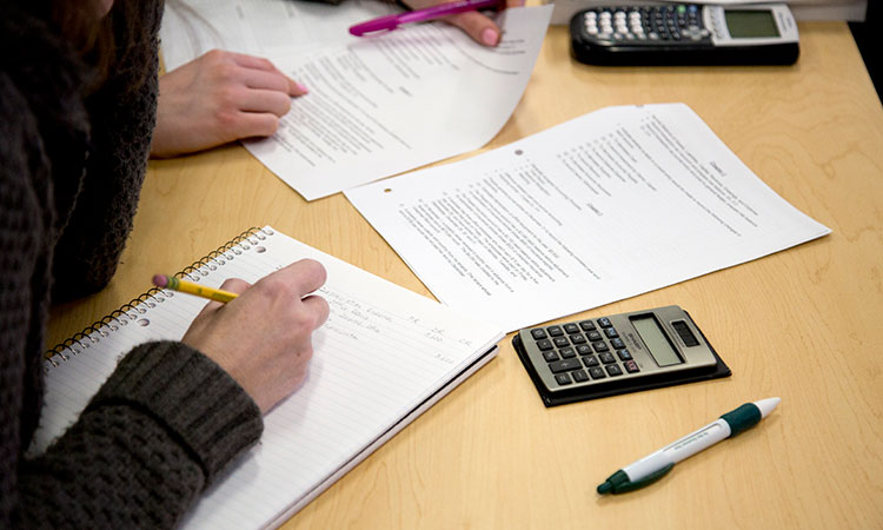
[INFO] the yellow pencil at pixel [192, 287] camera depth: 74.3 cm
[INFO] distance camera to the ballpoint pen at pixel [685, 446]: 72.4 cm
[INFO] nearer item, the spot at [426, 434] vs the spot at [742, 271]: The spot at [426, 434]
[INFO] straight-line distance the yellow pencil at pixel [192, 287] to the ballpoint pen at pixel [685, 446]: 30.5 cm
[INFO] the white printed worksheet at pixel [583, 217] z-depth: 89.3 cm
